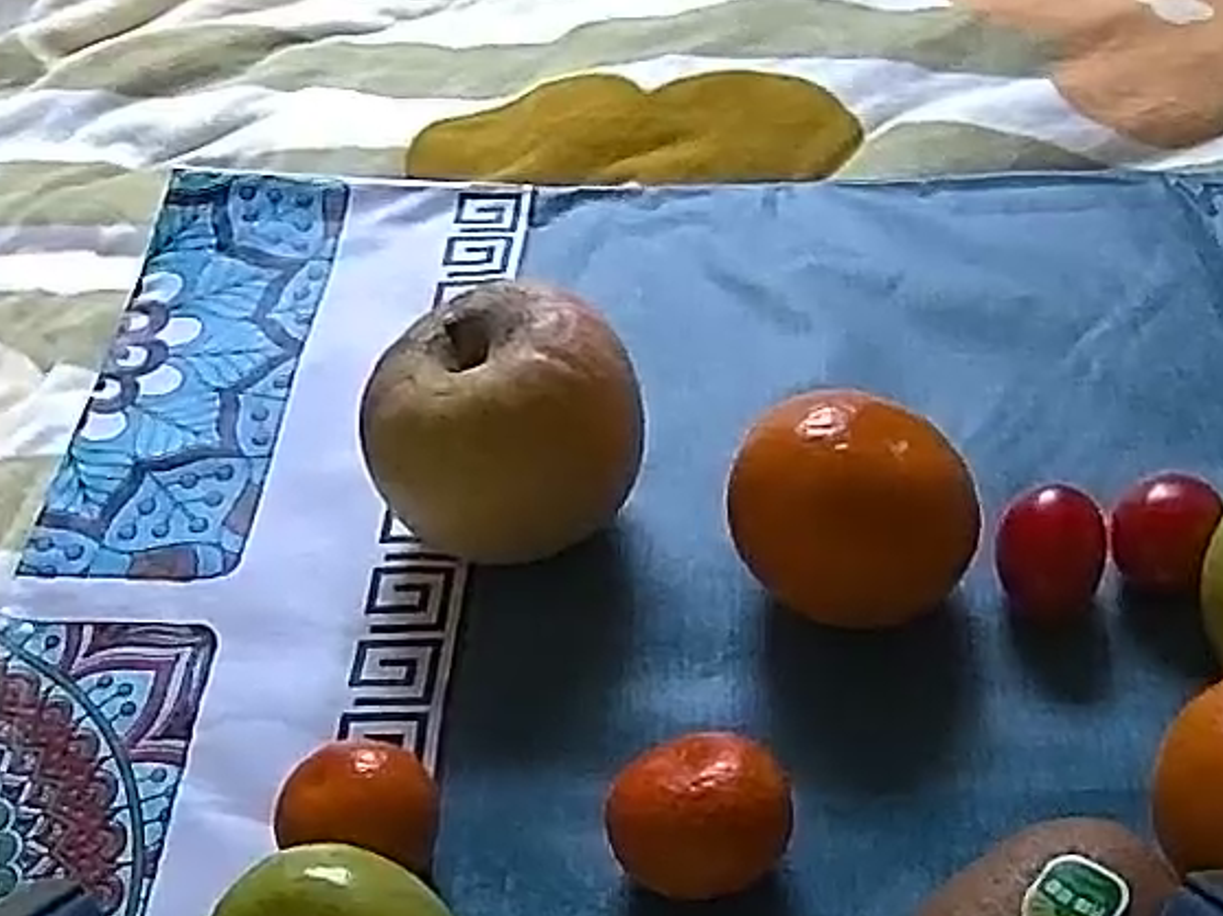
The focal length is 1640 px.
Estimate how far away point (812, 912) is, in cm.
35.4
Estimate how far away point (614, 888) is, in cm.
36.2
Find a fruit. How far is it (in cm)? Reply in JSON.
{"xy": [851, 507], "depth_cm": 38.1}
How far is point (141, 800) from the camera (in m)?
0.386
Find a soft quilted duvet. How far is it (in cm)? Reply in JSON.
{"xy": [264, 14], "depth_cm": 108.8}
